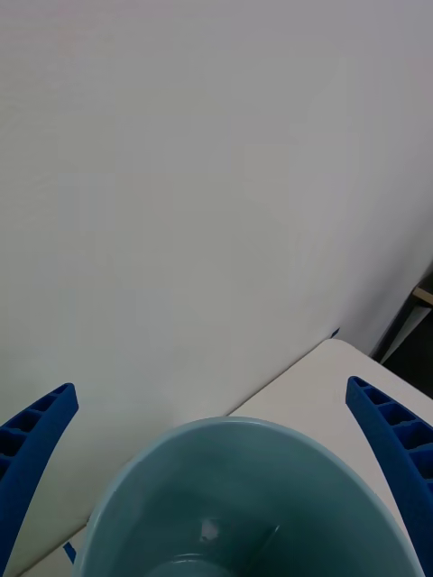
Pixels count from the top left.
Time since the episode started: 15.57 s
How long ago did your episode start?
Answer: 15.57 s
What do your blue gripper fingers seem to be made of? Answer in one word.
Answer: Plastic
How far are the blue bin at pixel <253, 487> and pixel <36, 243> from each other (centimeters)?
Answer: 20.8 centimeters
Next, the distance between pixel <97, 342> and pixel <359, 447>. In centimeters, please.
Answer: 40.4 centimeters
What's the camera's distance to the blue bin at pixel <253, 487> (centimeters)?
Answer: 24.3 centimeters
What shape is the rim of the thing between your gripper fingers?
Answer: Its rim is round.
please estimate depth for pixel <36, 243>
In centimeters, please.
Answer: 18.0 centimeters
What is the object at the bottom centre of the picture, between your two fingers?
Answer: A teal, open-topped container
